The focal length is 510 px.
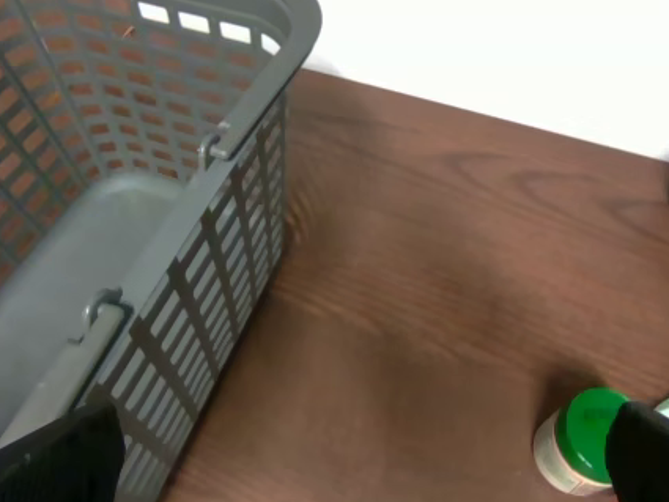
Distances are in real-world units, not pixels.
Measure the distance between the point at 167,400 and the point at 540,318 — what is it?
1.185 ft

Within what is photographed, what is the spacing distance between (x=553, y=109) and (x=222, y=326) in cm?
49.2

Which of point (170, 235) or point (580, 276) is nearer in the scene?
point (170, 235)

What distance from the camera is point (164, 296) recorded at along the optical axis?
27.4 centimetres

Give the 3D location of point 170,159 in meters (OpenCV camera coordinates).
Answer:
(-0.165, -0.093, 0.527)

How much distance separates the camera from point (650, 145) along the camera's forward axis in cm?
61.6

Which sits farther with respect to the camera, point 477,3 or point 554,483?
point 477,3

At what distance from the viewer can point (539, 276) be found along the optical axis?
0.534 m

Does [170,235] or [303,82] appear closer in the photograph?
[170,235]

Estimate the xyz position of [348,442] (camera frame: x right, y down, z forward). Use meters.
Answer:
(0.013, 0.168, 0.447)

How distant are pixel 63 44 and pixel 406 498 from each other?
1.563ft

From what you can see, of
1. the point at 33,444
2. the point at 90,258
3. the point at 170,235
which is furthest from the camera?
the point at 90,258

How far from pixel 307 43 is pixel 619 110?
0.465m

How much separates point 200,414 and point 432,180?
0.360 meters

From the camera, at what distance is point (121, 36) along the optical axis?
0.419m

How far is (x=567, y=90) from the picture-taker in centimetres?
60.0

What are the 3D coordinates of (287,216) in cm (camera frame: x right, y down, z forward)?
(-5.2, -3.9, 58.0)

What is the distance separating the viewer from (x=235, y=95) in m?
0.421

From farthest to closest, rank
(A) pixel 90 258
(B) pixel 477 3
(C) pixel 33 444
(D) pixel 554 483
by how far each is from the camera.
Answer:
(B) pixel 477 3
(A) pixel 90 258
(D) pixel 554 483
(C) pixel 33 444

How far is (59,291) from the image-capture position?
503 mm

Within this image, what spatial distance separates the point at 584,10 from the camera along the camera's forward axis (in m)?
0.521

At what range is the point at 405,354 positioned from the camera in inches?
19.27

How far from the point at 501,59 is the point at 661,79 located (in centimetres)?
17.8
